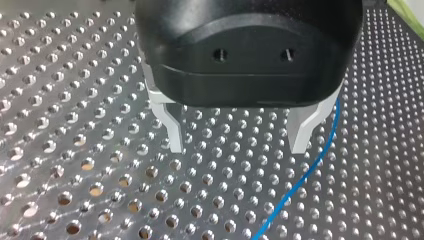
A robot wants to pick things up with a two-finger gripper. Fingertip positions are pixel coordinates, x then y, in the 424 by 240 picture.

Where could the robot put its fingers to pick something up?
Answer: [[316, 131], [340, 147]]

